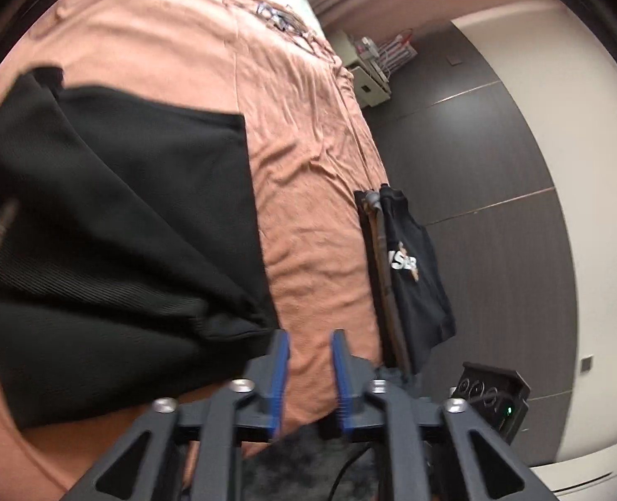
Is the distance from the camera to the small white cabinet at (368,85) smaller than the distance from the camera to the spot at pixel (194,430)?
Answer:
no
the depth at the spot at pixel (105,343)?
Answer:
approx. 11.8 cm
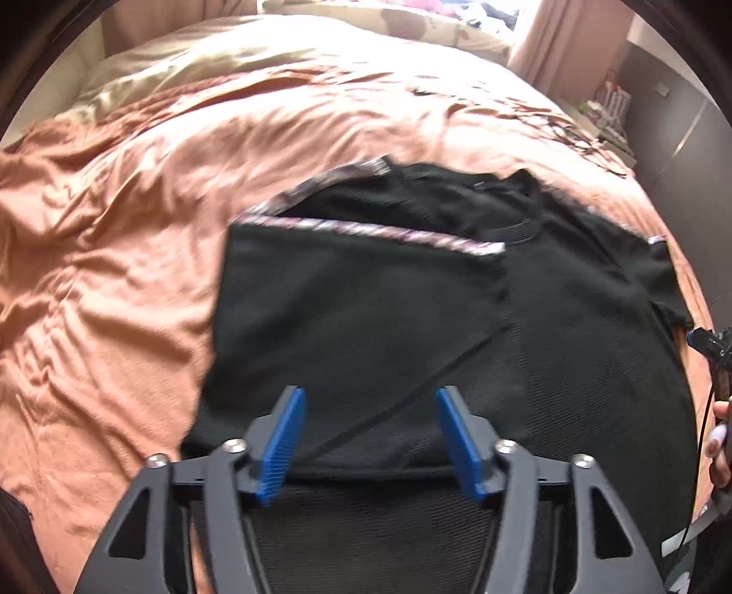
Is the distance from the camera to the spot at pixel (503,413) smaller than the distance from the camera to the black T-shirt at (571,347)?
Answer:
yes
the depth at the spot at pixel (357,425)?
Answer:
approx. 15.4 cm
